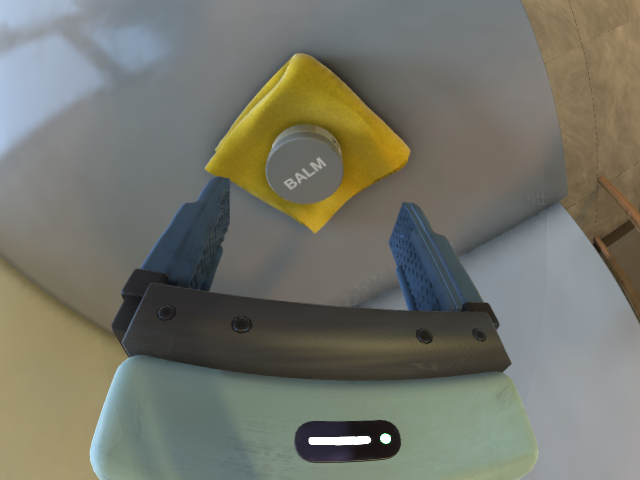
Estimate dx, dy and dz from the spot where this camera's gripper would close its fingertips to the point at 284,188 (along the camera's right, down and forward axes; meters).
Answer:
(-0.024, -0.024, 0.061)

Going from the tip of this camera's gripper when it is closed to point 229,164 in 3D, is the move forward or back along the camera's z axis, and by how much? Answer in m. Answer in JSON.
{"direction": "forward", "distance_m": 0.072}

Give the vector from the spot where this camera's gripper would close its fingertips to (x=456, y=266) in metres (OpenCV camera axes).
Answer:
(0.058, 0.026, -0.045)

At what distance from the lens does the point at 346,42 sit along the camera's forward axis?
0.180 metres

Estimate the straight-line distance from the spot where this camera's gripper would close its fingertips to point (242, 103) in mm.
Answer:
129

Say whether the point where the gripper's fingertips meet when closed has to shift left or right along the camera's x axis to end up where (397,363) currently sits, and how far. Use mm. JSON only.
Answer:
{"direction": "right", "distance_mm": 20}

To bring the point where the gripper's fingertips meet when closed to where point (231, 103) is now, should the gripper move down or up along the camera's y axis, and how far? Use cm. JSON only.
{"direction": "up", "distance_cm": 9.7}

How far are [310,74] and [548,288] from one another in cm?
30.9

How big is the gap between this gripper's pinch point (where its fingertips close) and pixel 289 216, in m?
0.148

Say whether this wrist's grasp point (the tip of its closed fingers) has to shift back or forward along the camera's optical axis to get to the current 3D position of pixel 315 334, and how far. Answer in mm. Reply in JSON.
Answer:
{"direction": "back", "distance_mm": 92}

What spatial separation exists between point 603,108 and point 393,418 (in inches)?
54.89

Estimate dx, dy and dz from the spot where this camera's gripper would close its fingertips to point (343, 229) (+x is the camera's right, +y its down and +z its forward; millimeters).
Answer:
(28, 4, 158)

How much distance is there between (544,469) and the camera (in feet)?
0.464

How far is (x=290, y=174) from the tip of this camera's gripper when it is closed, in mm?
65

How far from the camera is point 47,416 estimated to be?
311mm

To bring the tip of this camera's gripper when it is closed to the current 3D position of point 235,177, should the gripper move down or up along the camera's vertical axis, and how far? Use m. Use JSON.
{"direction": "up", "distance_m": 0.038}

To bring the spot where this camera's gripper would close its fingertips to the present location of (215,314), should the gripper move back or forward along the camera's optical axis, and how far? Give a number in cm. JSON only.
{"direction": "back", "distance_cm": 9.2}

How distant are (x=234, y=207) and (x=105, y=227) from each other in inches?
7.53

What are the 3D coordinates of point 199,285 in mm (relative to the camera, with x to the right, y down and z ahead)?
(-47, 18, 105)

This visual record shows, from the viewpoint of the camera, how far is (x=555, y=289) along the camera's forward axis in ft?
0.771
